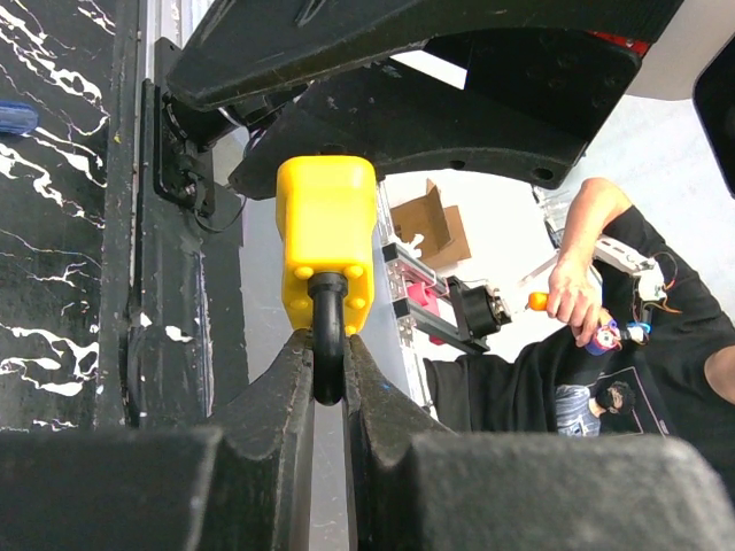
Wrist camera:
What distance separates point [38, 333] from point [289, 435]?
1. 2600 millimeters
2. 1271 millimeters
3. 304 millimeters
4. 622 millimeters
3
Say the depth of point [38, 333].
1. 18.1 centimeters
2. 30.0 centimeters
2
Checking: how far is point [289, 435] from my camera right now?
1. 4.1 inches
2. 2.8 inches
2
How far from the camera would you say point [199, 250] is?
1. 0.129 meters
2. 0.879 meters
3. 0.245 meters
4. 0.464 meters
4
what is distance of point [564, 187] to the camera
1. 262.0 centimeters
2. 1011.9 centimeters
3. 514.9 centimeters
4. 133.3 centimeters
1
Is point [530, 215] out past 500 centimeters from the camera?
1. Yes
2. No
2
